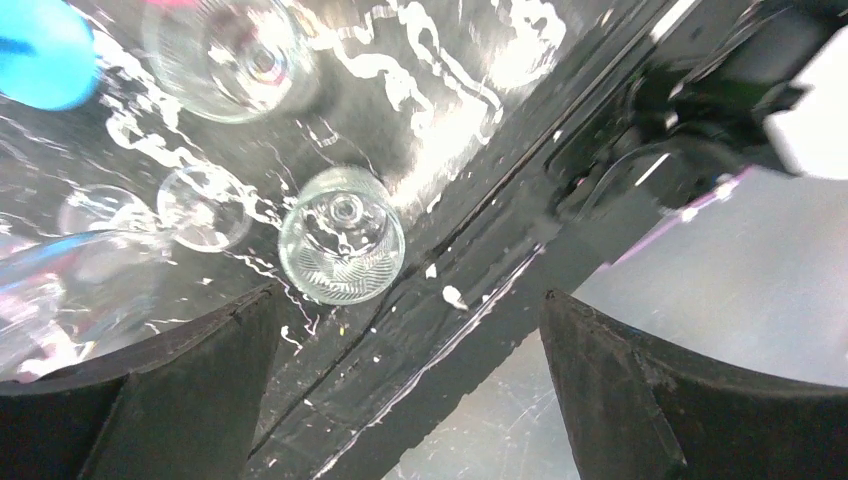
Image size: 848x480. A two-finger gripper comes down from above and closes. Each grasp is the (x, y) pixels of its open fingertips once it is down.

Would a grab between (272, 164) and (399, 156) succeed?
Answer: No

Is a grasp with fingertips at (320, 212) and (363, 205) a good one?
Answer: No

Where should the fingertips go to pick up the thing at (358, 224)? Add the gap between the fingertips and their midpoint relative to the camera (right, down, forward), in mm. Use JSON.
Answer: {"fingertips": [[274, 254], [403, 264]], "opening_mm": 90, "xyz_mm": [-53, 11, 306]}

